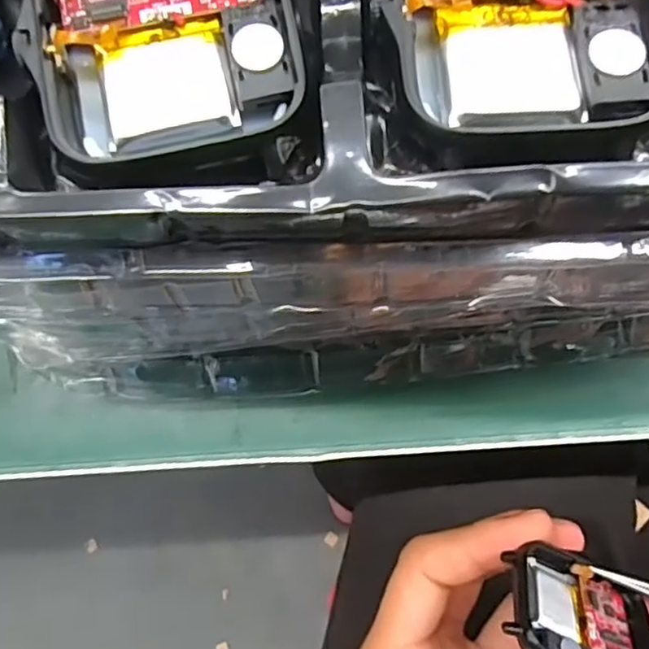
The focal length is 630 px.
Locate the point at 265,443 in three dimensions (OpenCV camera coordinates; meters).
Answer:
(-0.018, 0.037, 0.195)

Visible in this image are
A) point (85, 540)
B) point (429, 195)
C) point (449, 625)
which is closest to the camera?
point (429, 195)

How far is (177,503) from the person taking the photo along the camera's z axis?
86.7cm

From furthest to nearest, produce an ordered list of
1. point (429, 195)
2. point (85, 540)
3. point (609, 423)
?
point (85, 540) → point (609, 423) → point (429, 195)

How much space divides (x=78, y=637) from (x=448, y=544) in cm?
79.8

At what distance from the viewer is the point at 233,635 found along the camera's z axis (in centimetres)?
83.7

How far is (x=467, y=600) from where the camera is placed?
0.23 meters

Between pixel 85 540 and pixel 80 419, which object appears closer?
pixel 80 419

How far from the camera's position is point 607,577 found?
7.81 inches

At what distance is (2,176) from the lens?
84mm

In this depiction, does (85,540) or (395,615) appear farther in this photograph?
(85,540)

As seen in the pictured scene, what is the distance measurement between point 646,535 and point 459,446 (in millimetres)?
206

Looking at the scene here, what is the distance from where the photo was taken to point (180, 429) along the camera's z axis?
19.9cm

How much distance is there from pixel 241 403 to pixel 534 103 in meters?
0.14

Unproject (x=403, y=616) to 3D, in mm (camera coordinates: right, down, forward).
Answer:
(25, 93, 206)

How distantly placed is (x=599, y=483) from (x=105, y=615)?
749 mm

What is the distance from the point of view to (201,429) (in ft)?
0.65

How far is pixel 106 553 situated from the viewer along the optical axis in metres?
0.86

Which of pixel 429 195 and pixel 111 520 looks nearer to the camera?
pixel 429 195

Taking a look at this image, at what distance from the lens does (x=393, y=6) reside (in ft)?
0.28

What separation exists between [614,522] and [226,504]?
64.7 cm

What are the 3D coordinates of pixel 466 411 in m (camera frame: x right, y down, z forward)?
(0.044, 0.027, 0.196)

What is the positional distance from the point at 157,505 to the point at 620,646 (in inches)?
30.08
